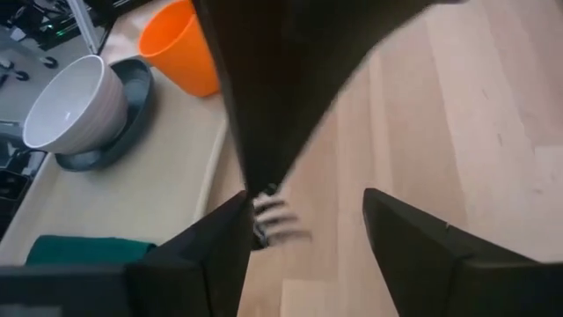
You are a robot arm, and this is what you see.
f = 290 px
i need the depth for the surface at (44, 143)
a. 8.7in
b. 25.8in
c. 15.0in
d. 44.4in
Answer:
c
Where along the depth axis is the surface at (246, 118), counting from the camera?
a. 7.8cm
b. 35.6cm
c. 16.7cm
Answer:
a
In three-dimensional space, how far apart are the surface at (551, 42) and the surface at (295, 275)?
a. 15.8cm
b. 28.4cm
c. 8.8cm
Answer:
b
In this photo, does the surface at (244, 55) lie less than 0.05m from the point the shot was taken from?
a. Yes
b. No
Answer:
b
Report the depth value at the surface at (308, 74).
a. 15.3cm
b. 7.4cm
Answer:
b
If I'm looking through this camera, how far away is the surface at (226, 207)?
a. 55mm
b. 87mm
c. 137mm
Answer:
b
